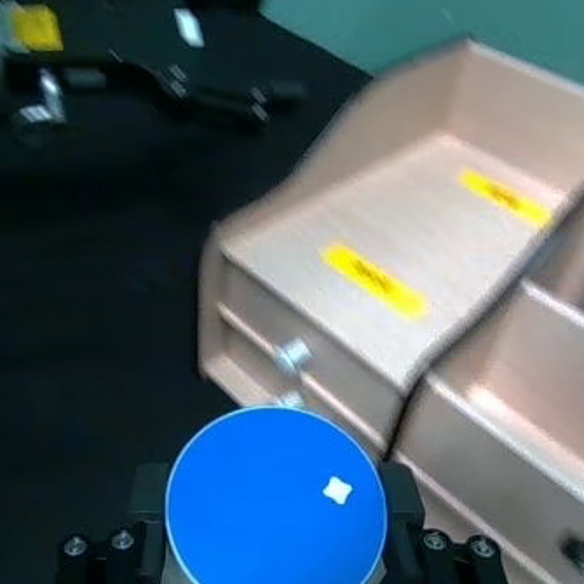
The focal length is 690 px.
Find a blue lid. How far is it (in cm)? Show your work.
Pixel: (274, 513)
Edge pixels: (164, 522), (387, 522)
Apparent size = 387 - 164 = 223 px
Actual size ≈ 4.7 cm
Distance = focal length × actual size / apparent size = 690 × 4.7 / 223 = 14.5 cm
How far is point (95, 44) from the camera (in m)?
0.335
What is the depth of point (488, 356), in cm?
28.6
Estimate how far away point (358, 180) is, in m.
0.355
